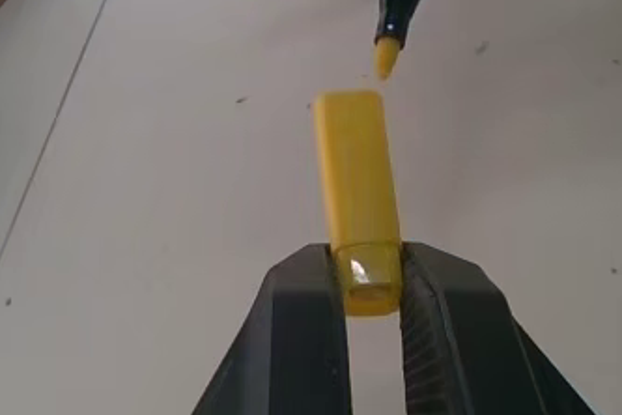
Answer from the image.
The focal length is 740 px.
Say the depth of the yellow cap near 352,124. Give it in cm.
Roughly 10.6 cm.
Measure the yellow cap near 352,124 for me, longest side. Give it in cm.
Roughly 3.3 cm.
